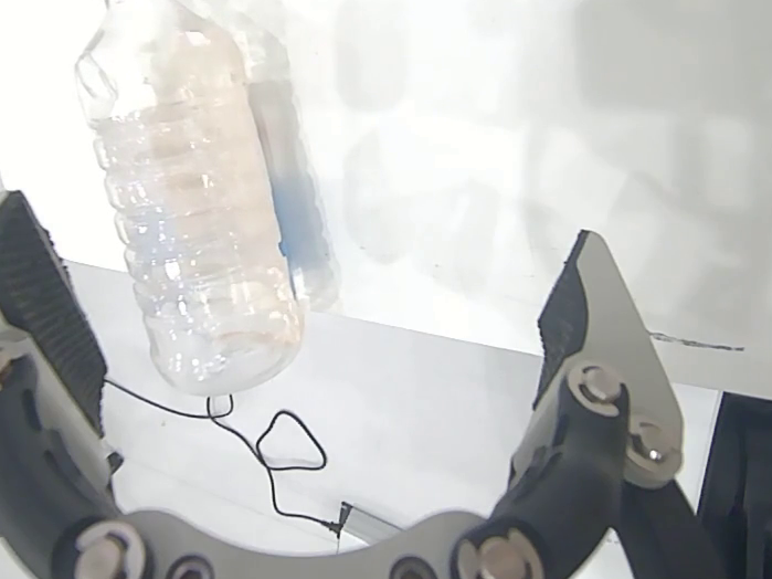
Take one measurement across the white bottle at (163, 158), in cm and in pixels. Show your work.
Physical span ≈ 6.0 cm
Opposite edges: (105, 172), (257, 136)
Span in pixels = sqrt((257 - 105)^2 + (172 - 136)^2) = 156 px
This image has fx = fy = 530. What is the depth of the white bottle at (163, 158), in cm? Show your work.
Distance = focal length * physical span / span in pixels = 530 * 6.0 / 156 = 20.4 cm
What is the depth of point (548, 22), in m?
0.170
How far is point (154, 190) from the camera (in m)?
0.194
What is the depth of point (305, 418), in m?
1.168
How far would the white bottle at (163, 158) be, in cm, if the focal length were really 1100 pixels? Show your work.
Distance = focal length * physical span / span in pixels = 1100 * 6.0 / 156 = 42.3 cm
